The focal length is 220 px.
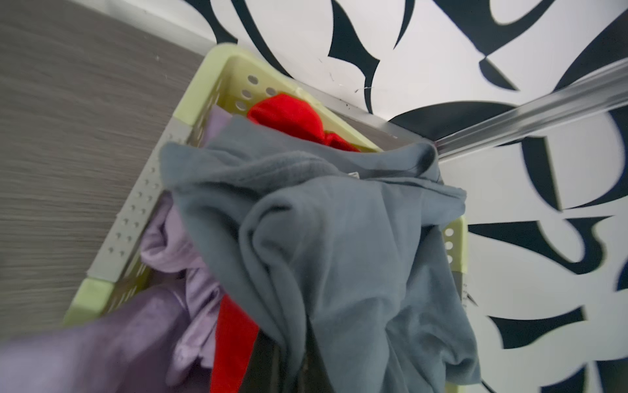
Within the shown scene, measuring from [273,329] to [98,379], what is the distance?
8.2cm

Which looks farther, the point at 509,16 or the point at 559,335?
the point at 559,335

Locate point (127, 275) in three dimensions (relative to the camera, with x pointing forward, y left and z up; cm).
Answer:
(10.6, 8.5, -3.5)

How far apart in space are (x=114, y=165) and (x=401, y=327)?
27.4 cm

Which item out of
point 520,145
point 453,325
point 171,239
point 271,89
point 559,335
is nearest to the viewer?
point 171,239

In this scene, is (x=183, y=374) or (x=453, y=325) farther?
(x=453, y=325)

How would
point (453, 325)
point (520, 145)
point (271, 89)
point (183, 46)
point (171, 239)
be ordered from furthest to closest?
1. point (520, 145)
2. point (183, 46)
3. point (453, 325)
4. point (271, 89)
5. point (171, 239)

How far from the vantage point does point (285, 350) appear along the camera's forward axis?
0.07 m

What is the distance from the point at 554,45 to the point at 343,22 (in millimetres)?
226

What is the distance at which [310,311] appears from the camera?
8.7 cm

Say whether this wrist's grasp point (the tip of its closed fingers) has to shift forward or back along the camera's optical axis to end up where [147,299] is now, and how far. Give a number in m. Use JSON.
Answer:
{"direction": "forward", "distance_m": 0.026}

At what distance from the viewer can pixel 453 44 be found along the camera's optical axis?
0.24 meters

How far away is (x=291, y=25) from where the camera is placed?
22.2 centimetres

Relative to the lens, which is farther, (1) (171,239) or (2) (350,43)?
(2) (350,43)

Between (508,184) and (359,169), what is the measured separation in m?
0.34

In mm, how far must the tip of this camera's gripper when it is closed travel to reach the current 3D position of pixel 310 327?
14

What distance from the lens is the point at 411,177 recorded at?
0.654ft

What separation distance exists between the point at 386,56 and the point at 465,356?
29.4 centimetres

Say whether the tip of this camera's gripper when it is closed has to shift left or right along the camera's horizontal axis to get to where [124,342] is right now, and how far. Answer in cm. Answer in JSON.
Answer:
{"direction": "left", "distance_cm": 8.2}

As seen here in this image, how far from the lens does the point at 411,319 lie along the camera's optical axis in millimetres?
205

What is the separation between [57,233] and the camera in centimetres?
14.8

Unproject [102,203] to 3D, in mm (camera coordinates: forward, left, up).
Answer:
(163, 148, -4)

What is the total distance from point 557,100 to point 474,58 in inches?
6.49

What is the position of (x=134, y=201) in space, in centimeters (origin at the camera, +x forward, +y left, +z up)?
(10.3, 7.8, -0.2)

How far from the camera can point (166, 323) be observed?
4.87 inches

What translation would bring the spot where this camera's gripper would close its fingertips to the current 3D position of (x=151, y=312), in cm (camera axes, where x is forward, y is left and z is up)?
(2.4, 8.0, -0.7)

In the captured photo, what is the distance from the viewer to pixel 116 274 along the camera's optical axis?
9.6 cm
